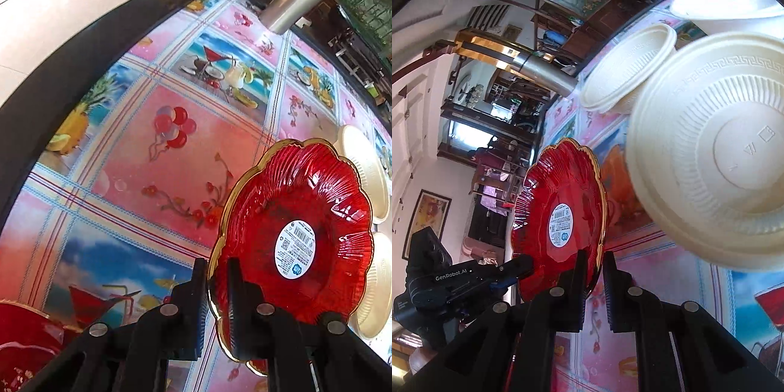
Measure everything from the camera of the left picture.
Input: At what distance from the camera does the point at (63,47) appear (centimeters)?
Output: 18.0 centimetres
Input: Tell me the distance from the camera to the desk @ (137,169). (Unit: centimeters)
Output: 18.4 centimetres
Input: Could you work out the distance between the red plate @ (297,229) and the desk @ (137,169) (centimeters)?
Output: 13.2 centimetres
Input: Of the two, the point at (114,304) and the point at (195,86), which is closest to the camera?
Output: the point at (114,304)
